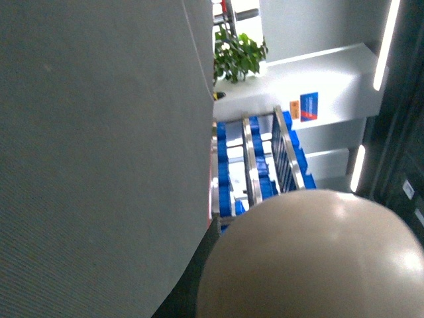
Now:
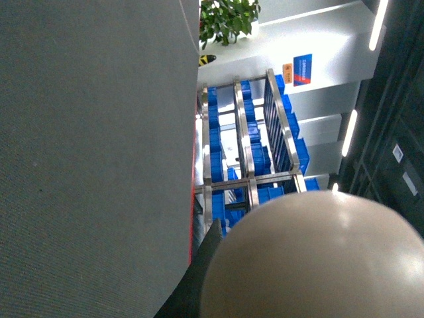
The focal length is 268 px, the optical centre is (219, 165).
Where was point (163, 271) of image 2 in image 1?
out of view
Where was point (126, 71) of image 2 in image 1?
[156, 134]
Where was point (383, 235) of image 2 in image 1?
on the gripper
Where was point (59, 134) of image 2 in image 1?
[106, 207]
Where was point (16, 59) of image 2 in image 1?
[79, 148]
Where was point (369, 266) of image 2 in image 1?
on the gripper
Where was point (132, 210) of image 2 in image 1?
[158, 267]
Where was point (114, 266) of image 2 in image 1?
out of view
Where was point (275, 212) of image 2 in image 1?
on the gripper
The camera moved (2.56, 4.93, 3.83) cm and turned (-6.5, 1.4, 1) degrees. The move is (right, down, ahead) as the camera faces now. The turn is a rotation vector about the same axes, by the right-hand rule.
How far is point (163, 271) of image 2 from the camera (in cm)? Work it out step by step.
In image 1: out of view, so can't triangulate
Depth by eye ≈ 47.4 cm
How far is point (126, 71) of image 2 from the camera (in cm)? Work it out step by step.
In image 1: (156, 134)
Lens distortion: small
Corrected for the turn = (156, 134) rotated by (6.5, -1.4, -1) degrees = (147, 104)
Shift in y = 104 - 71 = 33 px
Pixels from centre = 104 - 165 = -61 px
Depth = (focal length × move down - pixels from centre × move ahead) / shift = (268 × 4.93 - (-61) × 3.83) / 33 = (1321.24 - (-233.63)) / 33 = 1554.87 / 33 = 47.1 cm
